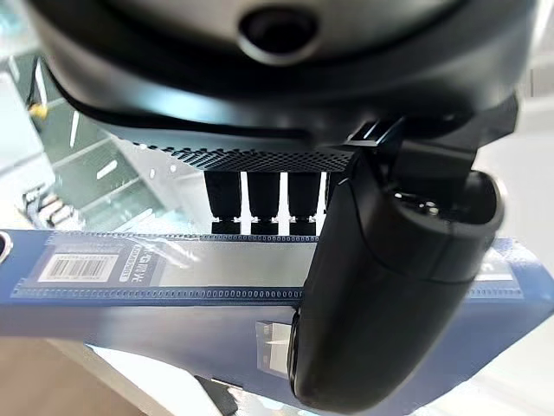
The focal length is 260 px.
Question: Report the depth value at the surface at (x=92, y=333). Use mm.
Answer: approx. 119 mm

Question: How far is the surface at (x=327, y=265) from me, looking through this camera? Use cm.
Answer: approx. 7.9 cm

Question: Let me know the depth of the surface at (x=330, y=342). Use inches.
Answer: approx. 3.4 in

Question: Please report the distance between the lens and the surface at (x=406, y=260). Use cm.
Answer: approx. 6.3 cm

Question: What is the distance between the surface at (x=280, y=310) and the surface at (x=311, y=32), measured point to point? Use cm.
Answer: approx. 9.3 cm

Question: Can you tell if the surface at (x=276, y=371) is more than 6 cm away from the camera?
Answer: yes

